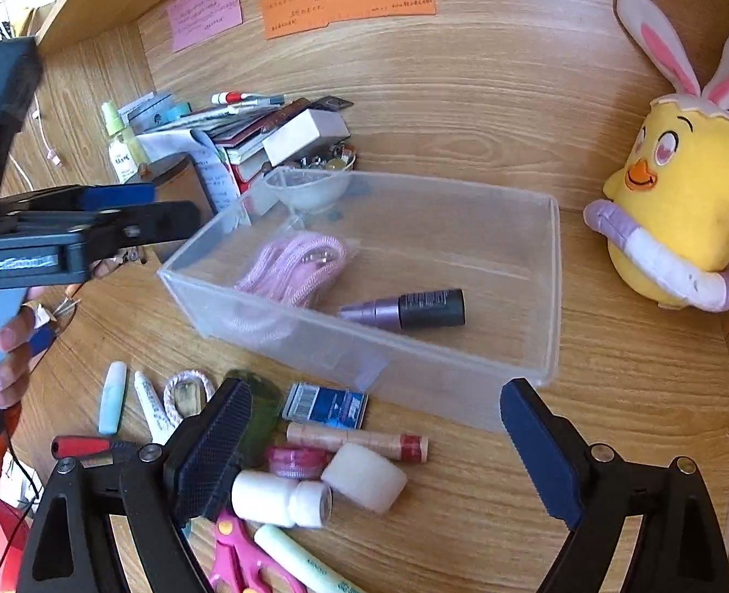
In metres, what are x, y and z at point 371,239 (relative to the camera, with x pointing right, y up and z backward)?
(0.007, 0.056, -0.327)

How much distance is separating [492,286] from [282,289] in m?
0.170

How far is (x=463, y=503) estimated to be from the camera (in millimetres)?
153

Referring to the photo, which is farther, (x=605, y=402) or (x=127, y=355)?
(x=127, y=355)

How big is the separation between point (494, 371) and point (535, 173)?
0.925 feet

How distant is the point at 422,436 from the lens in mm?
178

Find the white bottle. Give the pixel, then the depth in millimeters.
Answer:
(280, 496), 144 millimeters

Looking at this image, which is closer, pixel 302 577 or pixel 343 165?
pixel 302 577

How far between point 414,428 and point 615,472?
0.473 feet

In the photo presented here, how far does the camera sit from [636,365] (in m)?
0.183

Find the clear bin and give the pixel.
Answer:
(489,385)

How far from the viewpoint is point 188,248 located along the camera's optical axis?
0.765ft

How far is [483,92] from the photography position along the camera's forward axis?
0.920ft

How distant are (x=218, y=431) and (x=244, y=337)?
160mm

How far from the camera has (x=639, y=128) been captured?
22.1 cm

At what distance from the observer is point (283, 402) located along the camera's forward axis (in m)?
0.214

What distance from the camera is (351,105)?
1.136ft

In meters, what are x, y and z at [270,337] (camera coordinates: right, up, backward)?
(-0.062, -0.027, -0.212)

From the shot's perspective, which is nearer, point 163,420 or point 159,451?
point 159,451
